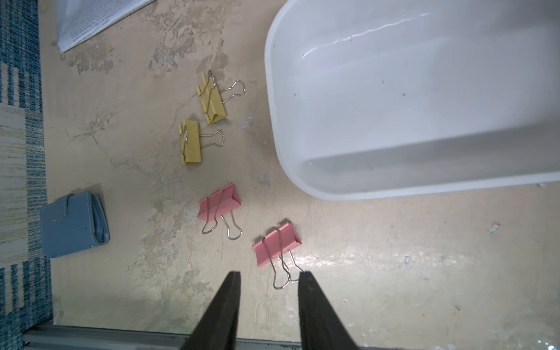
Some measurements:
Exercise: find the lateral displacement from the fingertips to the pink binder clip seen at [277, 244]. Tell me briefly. 7 mm to the right, roughly.
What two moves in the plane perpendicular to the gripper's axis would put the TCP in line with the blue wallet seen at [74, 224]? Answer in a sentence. Move the gripper 279 mm to the left and 102 mm down.
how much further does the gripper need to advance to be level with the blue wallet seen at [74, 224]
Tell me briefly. Still 152 mm.
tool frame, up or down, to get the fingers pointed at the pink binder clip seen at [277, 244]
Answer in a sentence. Shift down.
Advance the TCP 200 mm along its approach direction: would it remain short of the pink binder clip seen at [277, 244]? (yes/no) No.
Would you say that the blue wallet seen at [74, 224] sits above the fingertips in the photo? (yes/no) Yes.
